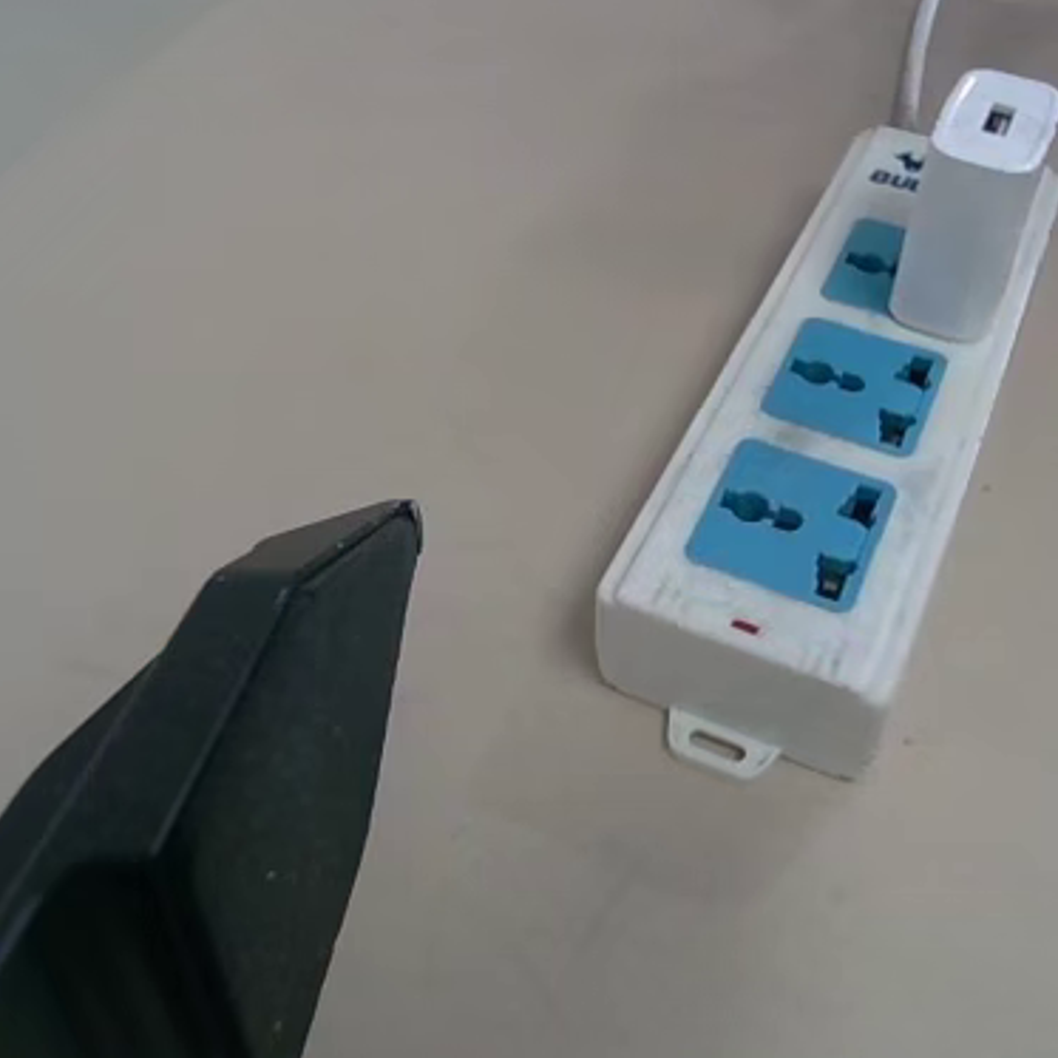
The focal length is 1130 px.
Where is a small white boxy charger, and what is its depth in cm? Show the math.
Position in the image: (997, 126)
Edge pixels: (938, 333), (1010, 76)
Span in the image = √((1010 - 938)² + (333 - 76)²) = 267 px
Physical span ≈ 5.6 cm
Depth = focal length × physical span / span in the image = 1130 × 5.6 / 267 = 23.7 cm
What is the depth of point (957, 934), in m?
0.194
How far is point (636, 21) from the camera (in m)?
0.395
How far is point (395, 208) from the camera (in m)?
0.321
